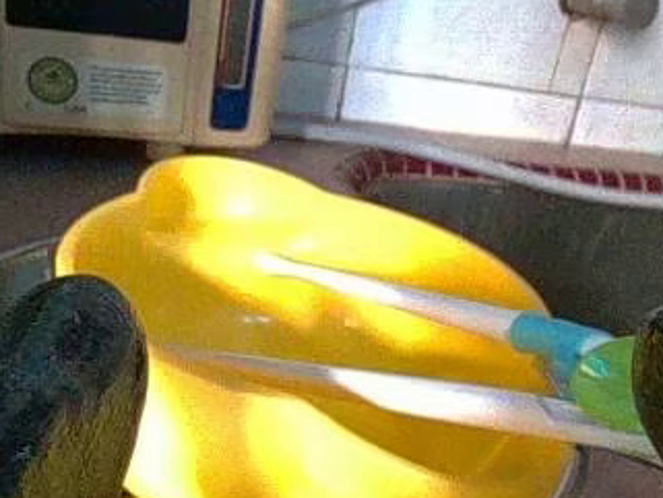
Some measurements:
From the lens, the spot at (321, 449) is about 135 mm away.
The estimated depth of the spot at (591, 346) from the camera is 153 mm.
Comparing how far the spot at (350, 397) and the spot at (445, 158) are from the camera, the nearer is the spot at (350, 397).
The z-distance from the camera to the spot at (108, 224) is 192 mm.
